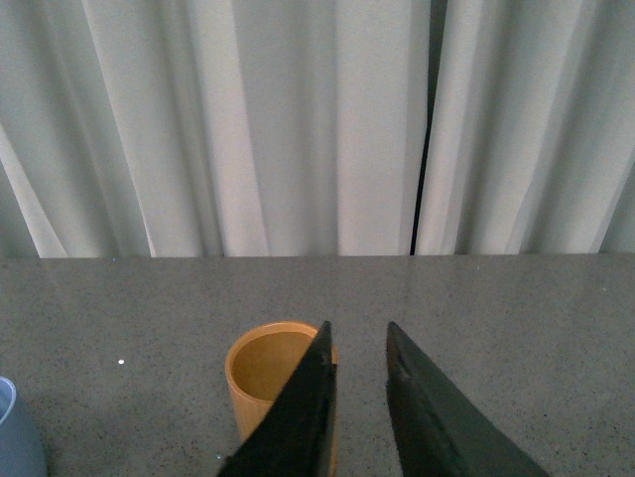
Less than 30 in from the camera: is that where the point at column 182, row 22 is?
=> yes
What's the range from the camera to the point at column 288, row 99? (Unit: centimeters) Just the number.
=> 54.2
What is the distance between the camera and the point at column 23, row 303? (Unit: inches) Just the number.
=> 22.6
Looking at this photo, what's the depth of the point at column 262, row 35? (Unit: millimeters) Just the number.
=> 489
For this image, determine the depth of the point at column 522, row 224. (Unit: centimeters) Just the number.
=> 63.3
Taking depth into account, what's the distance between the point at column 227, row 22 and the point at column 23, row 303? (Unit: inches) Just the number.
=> 19.3
